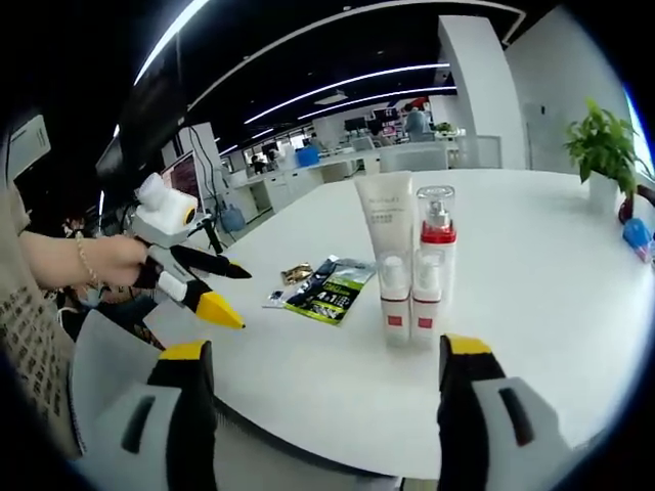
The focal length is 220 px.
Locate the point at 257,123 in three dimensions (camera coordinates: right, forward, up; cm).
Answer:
(-172.4, 464.9, 310.5)

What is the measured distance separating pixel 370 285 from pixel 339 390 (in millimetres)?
182

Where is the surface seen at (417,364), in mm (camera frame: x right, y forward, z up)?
(100, 194, -131)

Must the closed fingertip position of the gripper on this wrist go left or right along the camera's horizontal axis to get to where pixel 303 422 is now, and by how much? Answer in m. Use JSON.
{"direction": "left", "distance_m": 0.034}

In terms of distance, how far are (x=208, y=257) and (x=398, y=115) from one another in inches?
198.28

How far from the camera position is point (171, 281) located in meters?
0.169

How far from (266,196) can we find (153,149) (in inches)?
124.94

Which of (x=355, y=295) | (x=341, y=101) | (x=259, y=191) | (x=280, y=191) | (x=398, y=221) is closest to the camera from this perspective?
(x=398, y=221)

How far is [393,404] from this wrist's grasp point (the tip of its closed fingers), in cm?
12.0

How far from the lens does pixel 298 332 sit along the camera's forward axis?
0.289 meters

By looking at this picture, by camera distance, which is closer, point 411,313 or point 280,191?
point 411,313

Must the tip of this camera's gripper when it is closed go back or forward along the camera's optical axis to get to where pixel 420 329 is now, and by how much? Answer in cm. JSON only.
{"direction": "forward", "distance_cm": 6.3}

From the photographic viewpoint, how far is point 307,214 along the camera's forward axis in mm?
801

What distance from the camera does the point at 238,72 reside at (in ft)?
7.590

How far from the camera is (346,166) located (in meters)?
3.525

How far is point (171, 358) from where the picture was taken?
0.071 meters

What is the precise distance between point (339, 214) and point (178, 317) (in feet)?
1.846

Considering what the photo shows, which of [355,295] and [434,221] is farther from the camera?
[355,295]

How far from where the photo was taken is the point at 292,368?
23.4 cm

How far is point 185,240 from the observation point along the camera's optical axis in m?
0.254

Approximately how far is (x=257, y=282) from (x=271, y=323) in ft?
0.488

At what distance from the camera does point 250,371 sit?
23.8 cm

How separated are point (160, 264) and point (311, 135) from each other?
5.701 m

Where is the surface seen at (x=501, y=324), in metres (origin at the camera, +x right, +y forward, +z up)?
(0.219, 0.186, -0.099)

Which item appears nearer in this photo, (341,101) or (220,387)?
(220,387)

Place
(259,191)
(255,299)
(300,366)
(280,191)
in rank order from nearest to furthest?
1. (300,366)
2. (255,299)
3. (280,191)
4. (259,191)

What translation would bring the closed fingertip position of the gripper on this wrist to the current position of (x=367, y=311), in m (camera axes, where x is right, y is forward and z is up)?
(0.049, 0.164, -0.039)
